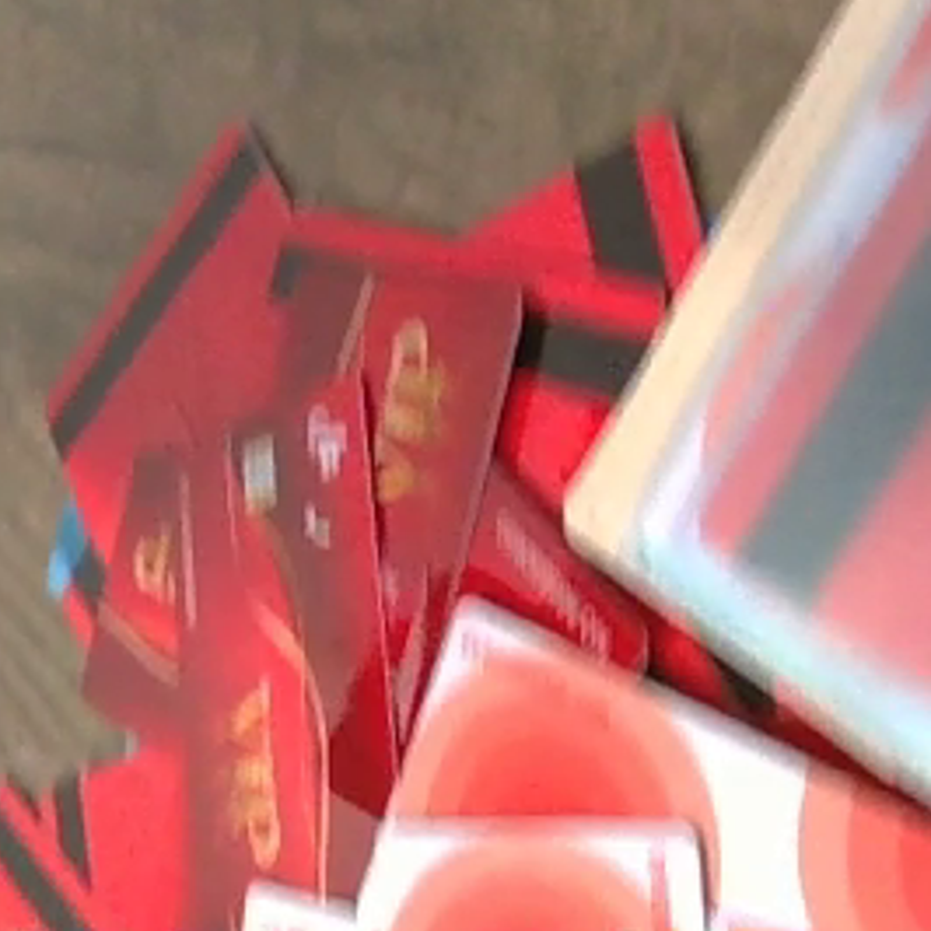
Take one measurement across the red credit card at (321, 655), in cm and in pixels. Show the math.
True size: about 6.7 cm
Opposite edges: (296, 405), (335, 792)
Size in the image = sqrt((335 - 296)^2 + (792 - 405)^2) = 389 px
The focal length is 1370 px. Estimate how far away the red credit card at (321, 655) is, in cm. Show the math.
Distance = focal length * true size / size in the image = 1370 * 6.7 / 389 = 23.6 cm
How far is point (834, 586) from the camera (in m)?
0.16
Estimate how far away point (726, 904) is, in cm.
17.2
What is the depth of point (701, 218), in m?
0.19
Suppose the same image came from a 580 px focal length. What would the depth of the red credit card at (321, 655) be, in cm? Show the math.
Distance = focal length * true size / size in the image = 580 * 6.7 / 389 = 10.0 cm
